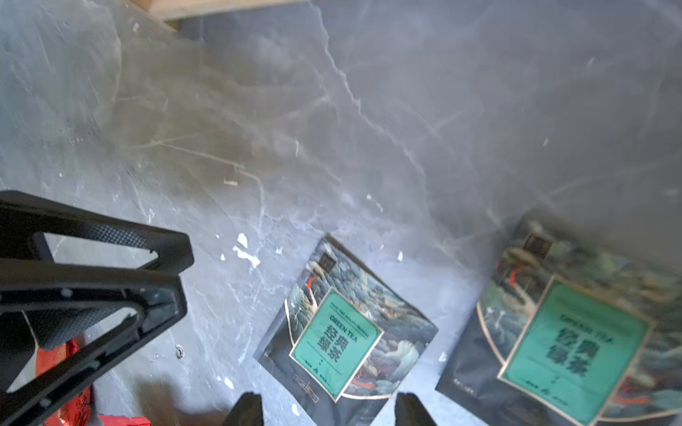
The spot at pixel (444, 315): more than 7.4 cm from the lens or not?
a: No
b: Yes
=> b: Yes
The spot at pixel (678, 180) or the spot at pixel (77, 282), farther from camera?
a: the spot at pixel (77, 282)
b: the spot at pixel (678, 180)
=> b: the spot at pixel (678, 180)
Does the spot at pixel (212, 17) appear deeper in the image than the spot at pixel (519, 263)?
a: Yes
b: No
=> a: Yes
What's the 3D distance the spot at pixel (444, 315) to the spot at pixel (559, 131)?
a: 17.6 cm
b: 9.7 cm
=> b: 9.7 cm
